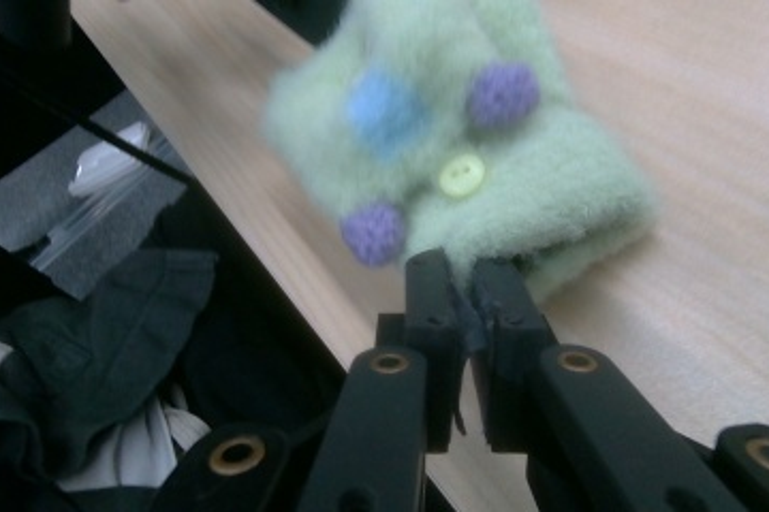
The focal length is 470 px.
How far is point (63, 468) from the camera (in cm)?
23.7
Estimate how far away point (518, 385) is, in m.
0.074
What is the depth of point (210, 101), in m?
0.222
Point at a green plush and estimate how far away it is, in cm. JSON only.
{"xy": [438, 144], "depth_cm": 9.8}
